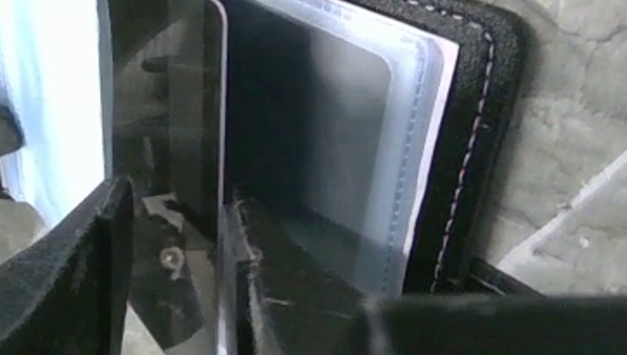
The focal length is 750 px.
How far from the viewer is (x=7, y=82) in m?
0.198

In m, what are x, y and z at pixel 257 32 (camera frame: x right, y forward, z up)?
(-0.010, 0.134, 0.026)

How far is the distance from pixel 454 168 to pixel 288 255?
0.100 feet

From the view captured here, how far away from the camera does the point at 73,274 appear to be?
3.69 inches

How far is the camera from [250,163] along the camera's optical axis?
0.147m

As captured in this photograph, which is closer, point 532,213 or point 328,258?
point 532,213

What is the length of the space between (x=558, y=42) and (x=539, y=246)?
31mm

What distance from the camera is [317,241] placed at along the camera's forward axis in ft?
0.463

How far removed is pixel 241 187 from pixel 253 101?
0.054 feet

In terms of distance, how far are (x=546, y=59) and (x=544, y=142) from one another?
12mm

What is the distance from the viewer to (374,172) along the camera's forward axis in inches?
4.96

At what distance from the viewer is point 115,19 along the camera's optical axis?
15.2 centimetres

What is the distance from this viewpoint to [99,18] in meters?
0.156

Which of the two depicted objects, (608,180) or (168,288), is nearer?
(608,180)

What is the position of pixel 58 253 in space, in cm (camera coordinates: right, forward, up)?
(-3.5, 10.0, -1.0)

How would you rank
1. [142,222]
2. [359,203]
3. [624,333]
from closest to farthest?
[624,333] → [359,203] → [142,222]

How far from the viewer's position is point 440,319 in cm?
3.5

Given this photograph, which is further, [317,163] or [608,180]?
[317,163]

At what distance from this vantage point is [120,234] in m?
0.129

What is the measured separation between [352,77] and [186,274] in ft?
0.219

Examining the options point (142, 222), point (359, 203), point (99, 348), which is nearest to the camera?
point (99, 348)

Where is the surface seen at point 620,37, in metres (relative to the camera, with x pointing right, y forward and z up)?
(0.038, 0.099, 0.018)

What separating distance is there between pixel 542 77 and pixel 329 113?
3.5 cm
